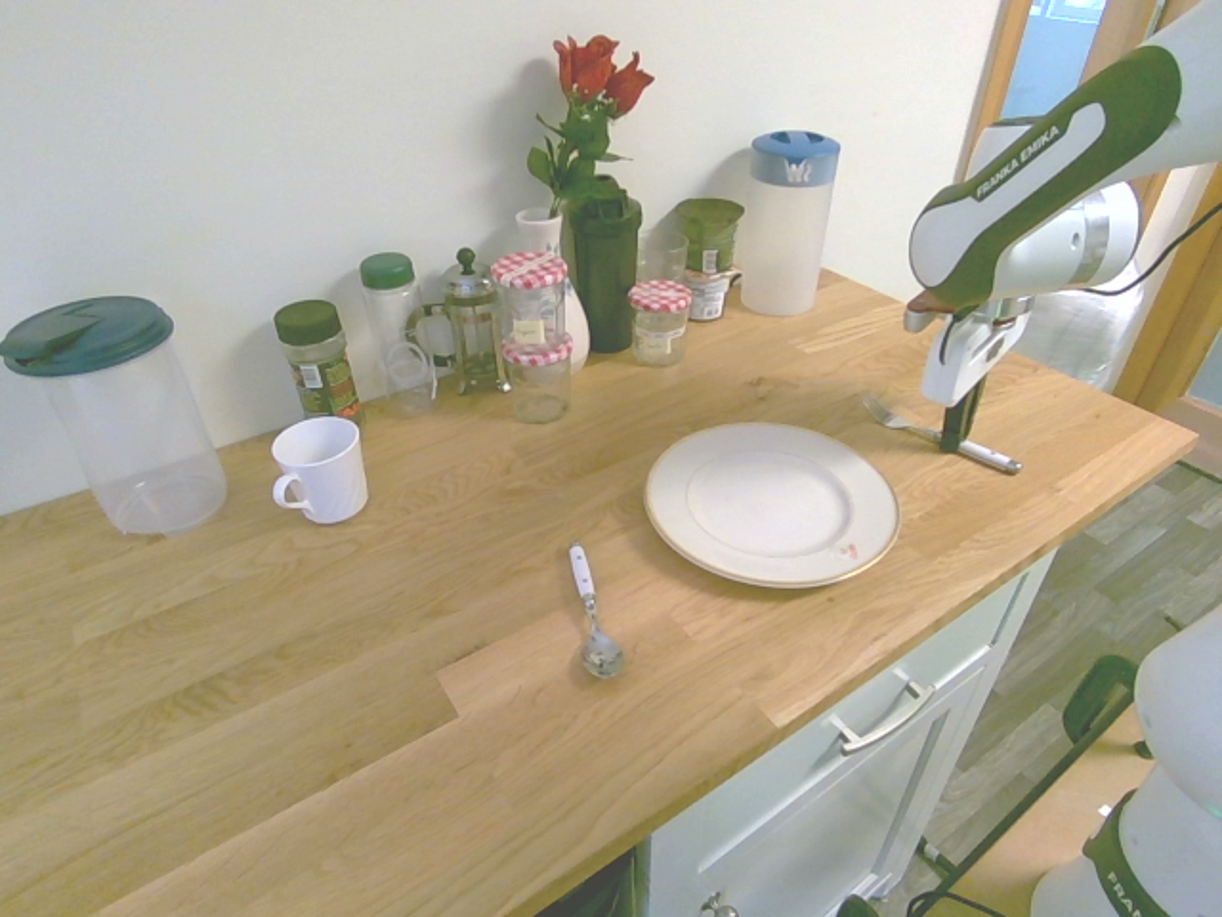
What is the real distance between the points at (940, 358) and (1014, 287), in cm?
11.6
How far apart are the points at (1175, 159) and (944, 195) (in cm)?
17.3
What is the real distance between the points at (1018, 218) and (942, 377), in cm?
21.6
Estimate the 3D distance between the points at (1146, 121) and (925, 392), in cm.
33.5
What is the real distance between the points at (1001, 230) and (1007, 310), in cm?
19.9
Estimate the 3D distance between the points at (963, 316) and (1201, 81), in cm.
30.4
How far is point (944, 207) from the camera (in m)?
0.605
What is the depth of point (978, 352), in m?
0.754
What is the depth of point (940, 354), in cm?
71.8
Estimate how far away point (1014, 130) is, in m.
0.648
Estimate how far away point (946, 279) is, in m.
0.613
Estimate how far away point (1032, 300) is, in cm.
73.0
